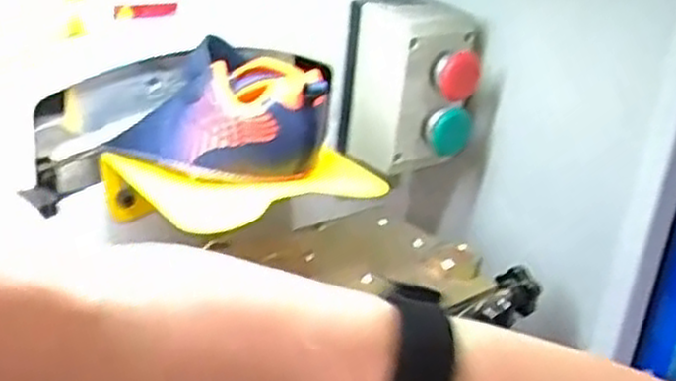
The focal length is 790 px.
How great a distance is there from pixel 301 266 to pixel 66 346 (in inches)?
14.00

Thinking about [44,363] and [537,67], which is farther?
[537,67]

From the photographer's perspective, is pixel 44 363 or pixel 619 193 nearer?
pixel 44 363

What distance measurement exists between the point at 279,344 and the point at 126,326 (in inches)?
1.65

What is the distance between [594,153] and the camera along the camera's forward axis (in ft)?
1.836

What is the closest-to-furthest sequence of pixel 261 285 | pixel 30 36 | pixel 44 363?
pixel 44 363, pixel 261 285, pixel 30 36

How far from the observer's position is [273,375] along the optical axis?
22.0 cm

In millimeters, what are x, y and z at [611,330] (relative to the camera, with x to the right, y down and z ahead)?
(197, 101, 566)

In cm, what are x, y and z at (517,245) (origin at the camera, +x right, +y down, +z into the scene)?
(14.9, 4.6, 65.1)

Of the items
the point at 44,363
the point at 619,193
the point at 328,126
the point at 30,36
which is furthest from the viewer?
the point at 328,126

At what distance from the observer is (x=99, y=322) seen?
8.50 inches

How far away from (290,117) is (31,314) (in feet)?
0.940

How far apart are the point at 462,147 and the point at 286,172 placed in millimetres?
204

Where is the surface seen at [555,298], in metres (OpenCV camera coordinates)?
(0.172, 0.086, 0.623)

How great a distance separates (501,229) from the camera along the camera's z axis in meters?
0.663

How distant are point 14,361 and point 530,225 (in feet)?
1.589

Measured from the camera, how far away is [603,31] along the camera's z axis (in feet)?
1.780

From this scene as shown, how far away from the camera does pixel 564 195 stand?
0.595 m

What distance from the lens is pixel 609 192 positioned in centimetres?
55.1

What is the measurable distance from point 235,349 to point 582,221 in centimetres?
41.8

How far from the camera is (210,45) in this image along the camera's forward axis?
53.7 centimetres

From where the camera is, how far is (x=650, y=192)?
51.7cm

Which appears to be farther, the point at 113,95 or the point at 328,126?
the point at 328,126
